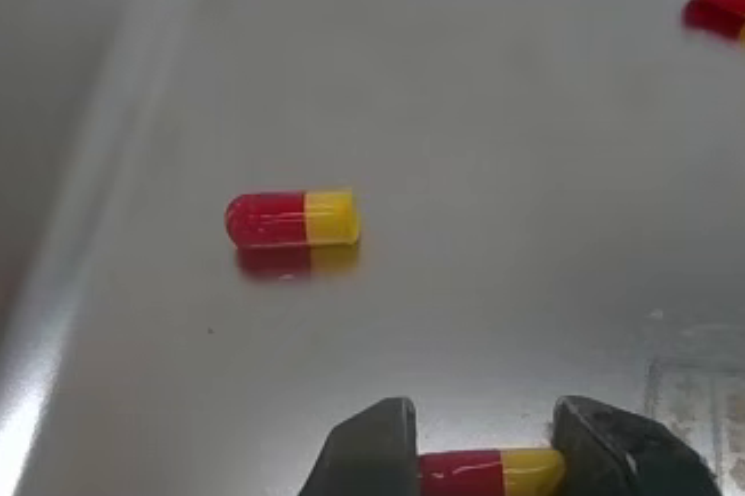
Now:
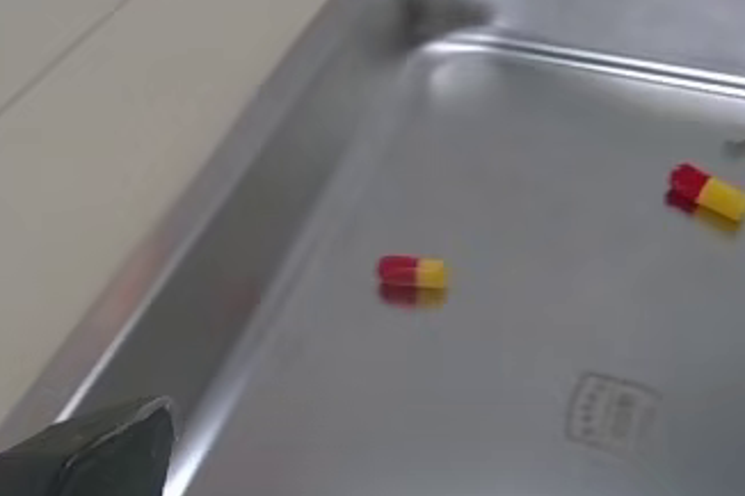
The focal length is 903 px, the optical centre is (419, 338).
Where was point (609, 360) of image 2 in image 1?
[680, 330]
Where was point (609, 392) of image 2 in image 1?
[707, 395]
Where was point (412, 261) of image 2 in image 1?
[293, 201]
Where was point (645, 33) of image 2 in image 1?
out of view
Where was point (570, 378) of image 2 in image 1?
[621, 379]
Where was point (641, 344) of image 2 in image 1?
[725, 289]
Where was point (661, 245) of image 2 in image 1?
[705, 100]
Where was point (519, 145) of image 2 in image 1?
out of view
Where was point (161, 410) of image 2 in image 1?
on the gripper
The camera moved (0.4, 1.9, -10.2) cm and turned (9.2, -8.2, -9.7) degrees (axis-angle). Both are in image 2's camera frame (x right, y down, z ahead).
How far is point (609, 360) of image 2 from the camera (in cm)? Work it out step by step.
Match in image 1: (680, 330)
Lens distortion: small
With the camera's turn undone = (680, 330) rotated by (-9.2, 8.2, 9.7) degrees = (817, 538)
Disparity in x = 817 - 609 = 208 px
Pixels from centre = 817 - 419 = 398 px
Depth = (focal length * move right - pixels from centre * move ahead) / disparity = (903 * 0.4 - 398 * (-10.2)) / 208 = (361.2 - (-4059.6)) / 208 = 4420.8 / 208 = 21.3 cm
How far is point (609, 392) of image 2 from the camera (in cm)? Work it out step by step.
Match in image 1: (707, 395)
Lens distortion: small
With the camera's turn undone = (707, 395) rotated by (-9.2, 8.2, 9.7) degrees = (840, 615)
Disparity in x = 840 - 609 = 231 px
Pixels from centre = 840 - 419 = 421 px
Depth = (focal length * move right - pixels from centre * move ahead) / disparity = (903 * 0.4 - 421 * (-10.2)) / 231 = (361.2 - (-4294.2)) / 231 = 4655.4 / 231 = 20.2 cm
